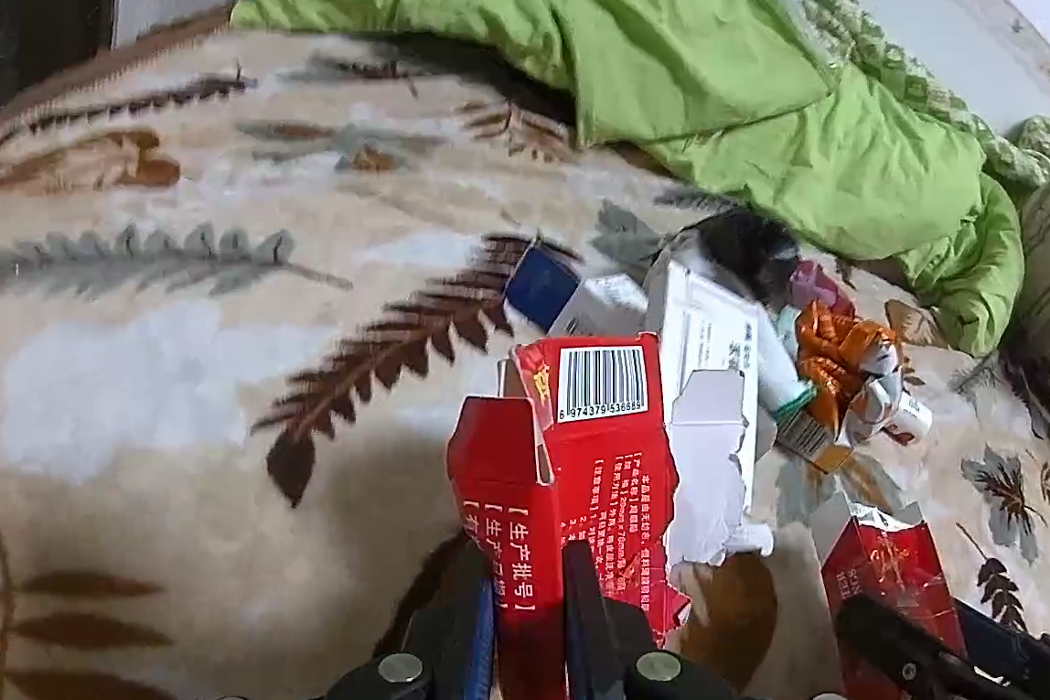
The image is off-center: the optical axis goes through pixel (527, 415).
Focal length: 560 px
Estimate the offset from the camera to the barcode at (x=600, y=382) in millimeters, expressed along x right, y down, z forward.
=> (16, -7, 127)
